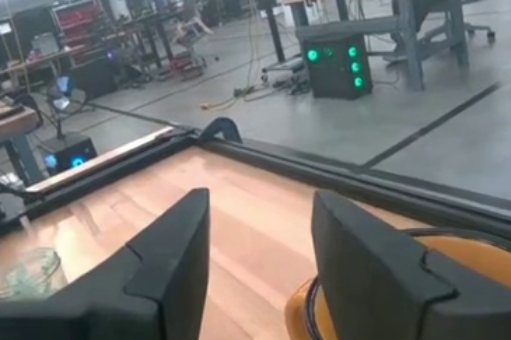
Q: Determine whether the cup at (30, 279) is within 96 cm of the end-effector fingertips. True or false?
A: true
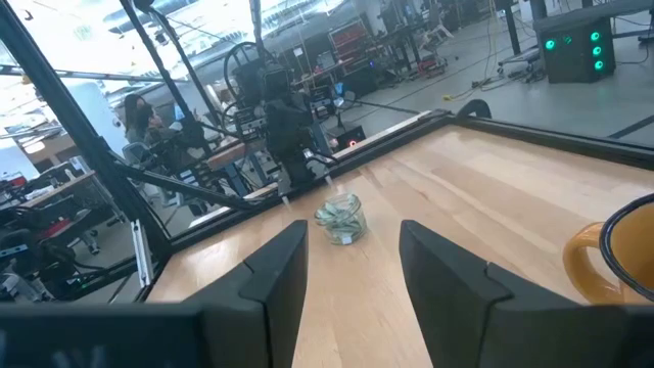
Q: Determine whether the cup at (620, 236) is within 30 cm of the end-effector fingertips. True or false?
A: true
